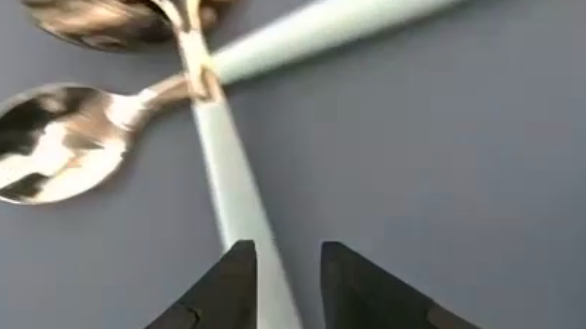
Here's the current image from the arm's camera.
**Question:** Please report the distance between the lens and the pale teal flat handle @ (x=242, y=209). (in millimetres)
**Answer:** 122 mm.

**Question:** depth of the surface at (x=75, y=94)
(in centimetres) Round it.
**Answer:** 12 cm.

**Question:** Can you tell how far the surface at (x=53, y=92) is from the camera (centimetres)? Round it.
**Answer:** 12 cm.

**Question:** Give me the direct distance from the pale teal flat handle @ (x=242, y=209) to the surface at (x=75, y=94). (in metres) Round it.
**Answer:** 0.05 m.

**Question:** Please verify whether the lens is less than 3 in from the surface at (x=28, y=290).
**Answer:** No.

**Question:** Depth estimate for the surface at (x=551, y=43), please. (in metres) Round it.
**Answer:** 0.13 m.

